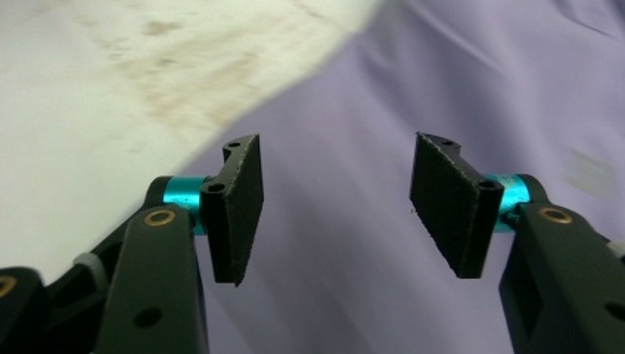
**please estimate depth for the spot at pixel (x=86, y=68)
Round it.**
~19 cm

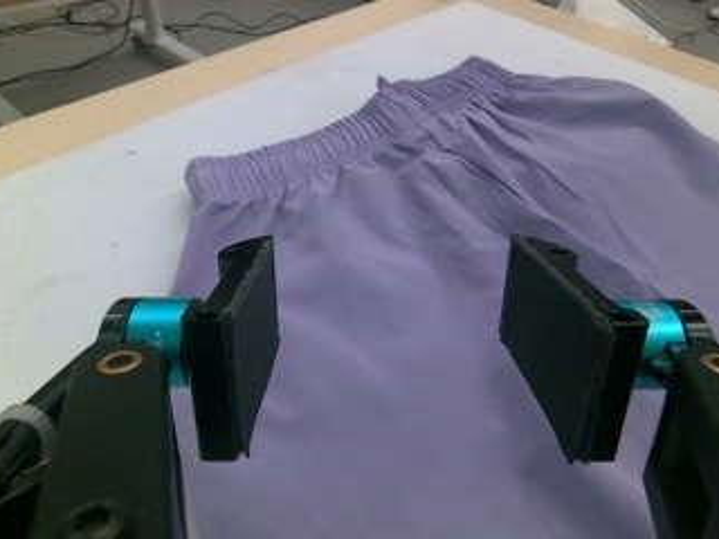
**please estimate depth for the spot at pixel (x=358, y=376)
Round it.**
~20 cm

